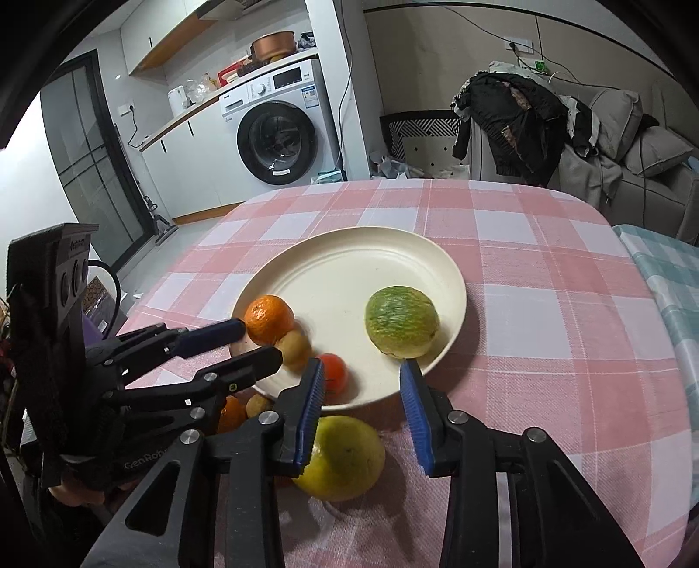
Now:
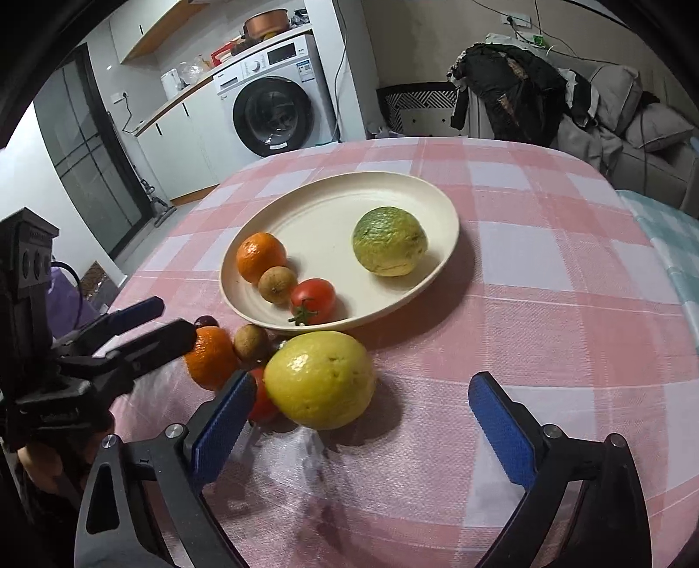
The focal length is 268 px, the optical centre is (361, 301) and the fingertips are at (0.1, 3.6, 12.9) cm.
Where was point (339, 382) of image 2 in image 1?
[355, 469]
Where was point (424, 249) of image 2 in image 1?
[435, 332]
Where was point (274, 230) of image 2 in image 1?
[281, 283]
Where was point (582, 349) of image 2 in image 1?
[576, 418]
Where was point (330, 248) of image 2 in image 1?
[340, 312]
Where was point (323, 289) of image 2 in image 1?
[336, 367]
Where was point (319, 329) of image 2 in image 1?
[333, 411]
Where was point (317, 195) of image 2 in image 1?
[324, 248]
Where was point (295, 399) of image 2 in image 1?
[315, 481]
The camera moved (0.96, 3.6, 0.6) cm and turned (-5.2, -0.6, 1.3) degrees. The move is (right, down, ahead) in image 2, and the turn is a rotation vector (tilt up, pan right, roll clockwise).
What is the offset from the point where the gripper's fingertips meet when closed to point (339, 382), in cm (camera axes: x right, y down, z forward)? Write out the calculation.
Match in image 1: (355, 469)
Lens distortion: too large to triangulate
Estimated depth: about 11.4 cm
Right of the camera = (x - centre x) * depth / focal length = (339 - 361) * 11.4 / 268 = -0.9 cm
Down from the camera = (y - centre y) * depth / focal length = (382 - 301) * 11.4 / 268 = 3.4 cm
From the fingertips = (right, down, depth) - fingertips = (-0.9, 3.4, 11.4) - (0.1, 3.6, 12.9) = (-1.0, -0.2, -1.5) cm
Is that point where the fingertips would close? yes
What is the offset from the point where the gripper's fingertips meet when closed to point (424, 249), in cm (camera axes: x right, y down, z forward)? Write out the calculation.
Match in image 1: (435, 332)
Lens distortion: small
With the camera's turn undone = (435, 332) rotated by (5.2, 0.6, -1.3) degrees = (438, 306)
Parallax in y = 306 - 249 = 57 px
Pixels from centre = 306 - 301 = 5 px
Depth = (focal length * move down - pixels from centre * move ahead) / parallax = (268 * 3.6 - 5 * 0.6) / 57 = (964.8 - 3) / 57 = 961.8 / 57 = 16.9 cm
Right of the camera: about 4.1 cm
Down from the camera: about -3.4 cm
From the fingertips = (right, down, depth) - fingertips = (4.1, -3.4, 16.9) - (0.1, 3.6, 12.9) = (4.0, -7.0, 4.0) cm
Is that point where the fingertips would close? no
